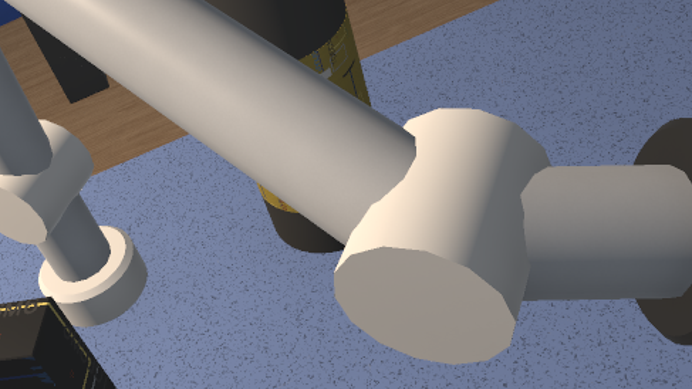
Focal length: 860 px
What's the depth to point <567, 156> in m? Tell me briefly.
=> The camera depth at point <567, 156> is 0.606 metres.
Is point <326, 193> at less than 0.5 metres from the camera?
=> Yes
Is it the case that point <328, 264> is closer to the camera than point <122, 148>?
=> Yes
Tell me how far into the scene point <147, 7> sits, measured from the camera. (in m) Answer in a sentence.
=> The distance from the camera to point <147, 7> comes out to 0.292 metres.
Distance of point <446, 122> from the lens in m? Answer in a sentence.
=> Seen from the camera, point <446, 122> lies at a depth of 0.274 metres.
Depth estimate for point <61, 261>, please. (in m) Tell me briefly.
=> Along the camera's viewing axis, point <61, 261> is 0.557 metres out.
how far point <61, 261> from point <326, 193>
(in m) Tell me briefly.
=> Going straight from point <61, 261> to point <326, 193> covers 0.344 metres.
